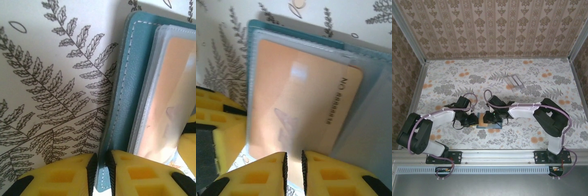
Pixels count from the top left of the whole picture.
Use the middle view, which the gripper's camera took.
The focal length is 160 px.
Aligning the claw with the matte grey-blue pocket at pixel 390,122 in the end effector's frame takes 3.9 centimetres to the right and 3.5 centimetres up.
